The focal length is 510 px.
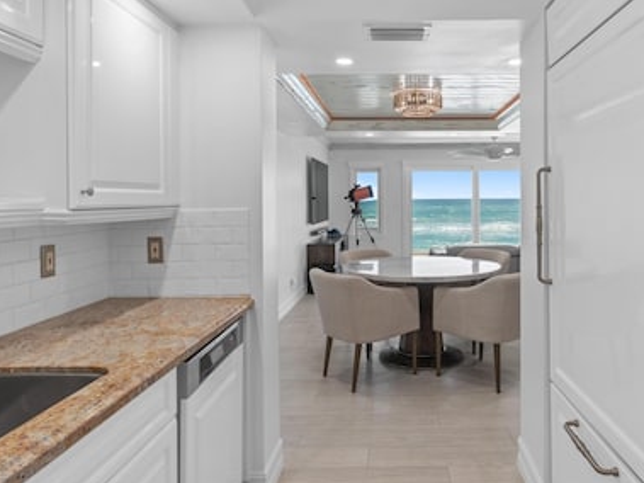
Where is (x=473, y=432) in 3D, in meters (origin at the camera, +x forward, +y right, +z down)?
(3.00, 0.90, 1.11)

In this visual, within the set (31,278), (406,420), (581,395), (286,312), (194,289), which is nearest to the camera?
(581,395)

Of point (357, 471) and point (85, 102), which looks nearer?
point (85, 102)

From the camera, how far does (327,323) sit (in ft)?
12.8

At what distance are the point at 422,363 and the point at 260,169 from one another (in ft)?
8.30

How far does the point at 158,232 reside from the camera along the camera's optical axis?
8.13ft

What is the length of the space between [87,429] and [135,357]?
0.42 m

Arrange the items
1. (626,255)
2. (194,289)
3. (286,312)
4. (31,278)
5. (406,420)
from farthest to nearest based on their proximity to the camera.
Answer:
(286,312) > (406,420) > (194,289) > (31,278) > (626,255)

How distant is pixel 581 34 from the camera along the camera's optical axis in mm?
1498

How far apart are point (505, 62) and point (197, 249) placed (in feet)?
6.16

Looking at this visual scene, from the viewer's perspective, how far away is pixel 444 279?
3.84m

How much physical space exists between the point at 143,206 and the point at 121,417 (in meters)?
0.96

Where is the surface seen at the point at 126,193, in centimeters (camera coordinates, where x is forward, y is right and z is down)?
(201, -70, -19)

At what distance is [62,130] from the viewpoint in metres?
1.71

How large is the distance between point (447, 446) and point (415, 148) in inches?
254

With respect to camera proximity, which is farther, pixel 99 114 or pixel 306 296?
pixel 306 296

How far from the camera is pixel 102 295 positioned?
8.15 feet

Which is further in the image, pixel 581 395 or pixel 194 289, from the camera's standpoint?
pixel 194 289

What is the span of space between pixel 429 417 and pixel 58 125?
2.58m

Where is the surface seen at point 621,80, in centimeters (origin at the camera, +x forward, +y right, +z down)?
(125, 80, -43)

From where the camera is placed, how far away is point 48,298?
213cm

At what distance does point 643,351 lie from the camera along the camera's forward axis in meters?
1.22

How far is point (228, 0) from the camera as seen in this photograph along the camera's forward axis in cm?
208
